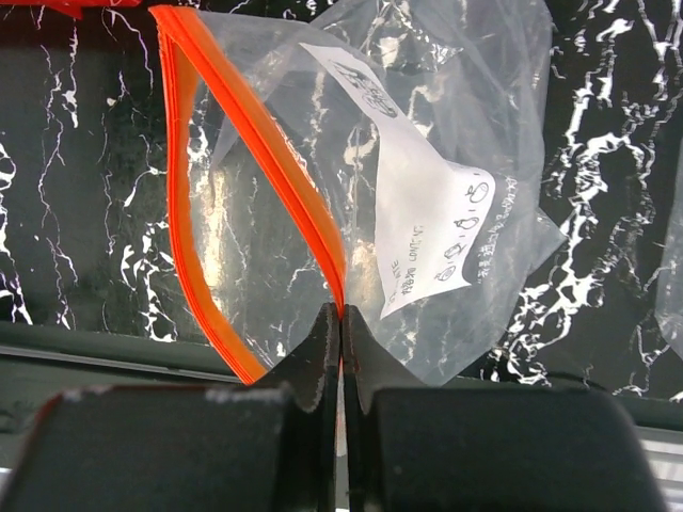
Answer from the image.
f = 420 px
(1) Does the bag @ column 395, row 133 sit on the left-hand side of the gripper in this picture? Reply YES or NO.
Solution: NO
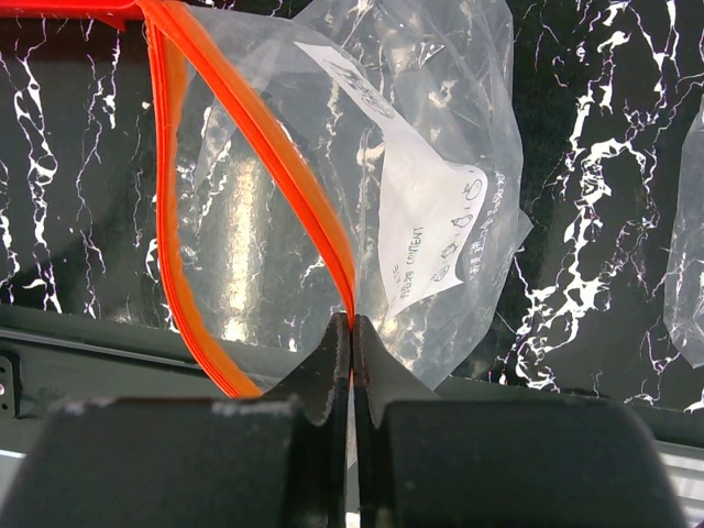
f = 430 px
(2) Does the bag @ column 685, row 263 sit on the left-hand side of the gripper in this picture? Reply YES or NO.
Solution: NO
